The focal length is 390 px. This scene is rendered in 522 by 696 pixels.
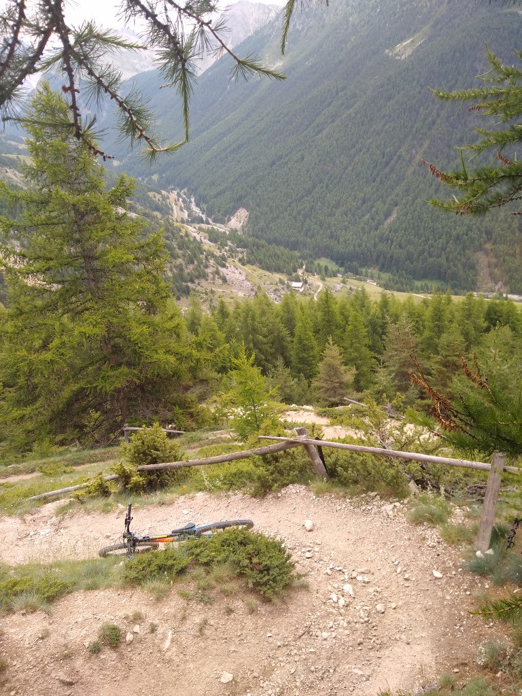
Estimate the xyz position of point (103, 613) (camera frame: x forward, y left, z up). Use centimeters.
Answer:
(462, 189, -318)

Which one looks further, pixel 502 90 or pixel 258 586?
pixel 258 586

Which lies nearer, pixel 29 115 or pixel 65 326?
pixel 29 115

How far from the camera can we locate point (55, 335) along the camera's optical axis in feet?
42.0

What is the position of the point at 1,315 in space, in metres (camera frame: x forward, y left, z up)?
(12.88, 8.65, 1.10)

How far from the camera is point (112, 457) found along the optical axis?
1315 centimetres

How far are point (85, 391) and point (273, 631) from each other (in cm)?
1215

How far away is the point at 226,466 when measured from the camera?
357 inches

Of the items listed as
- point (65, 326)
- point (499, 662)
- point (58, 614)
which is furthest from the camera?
point (65, 326)

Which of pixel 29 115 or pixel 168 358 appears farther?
pixel 168 358

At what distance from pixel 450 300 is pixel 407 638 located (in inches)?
1937

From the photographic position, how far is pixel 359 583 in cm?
533

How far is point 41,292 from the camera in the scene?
12.9 m

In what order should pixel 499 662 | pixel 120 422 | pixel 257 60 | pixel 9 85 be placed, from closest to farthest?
pixel 9 85, pixel 257 60, pixel 499 662, pixel 120 422

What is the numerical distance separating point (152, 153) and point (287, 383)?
28.6 metres

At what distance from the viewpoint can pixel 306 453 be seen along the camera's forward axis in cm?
866

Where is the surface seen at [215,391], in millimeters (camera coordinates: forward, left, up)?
(17516, 2082, -1958)

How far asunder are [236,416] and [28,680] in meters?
8.12

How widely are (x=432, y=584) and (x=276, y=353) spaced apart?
126 ft

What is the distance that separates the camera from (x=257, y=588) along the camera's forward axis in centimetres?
505

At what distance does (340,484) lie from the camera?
25.1 ft

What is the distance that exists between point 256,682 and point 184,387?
12423mm

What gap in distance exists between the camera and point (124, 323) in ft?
43.9
